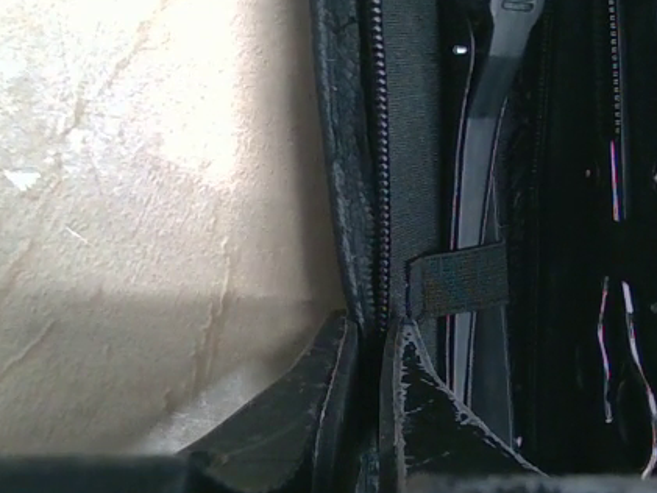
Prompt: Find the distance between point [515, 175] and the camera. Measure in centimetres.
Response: Roughly 15.7 centimetres

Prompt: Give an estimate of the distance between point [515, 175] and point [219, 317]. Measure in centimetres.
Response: Roughly 7.6 centimetres

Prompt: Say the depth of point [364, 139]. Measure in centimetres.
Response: Roughly 13.9 centimetres

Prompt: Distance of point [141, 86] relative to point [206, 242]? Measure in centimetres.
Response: Roughly 3.3 centimetres

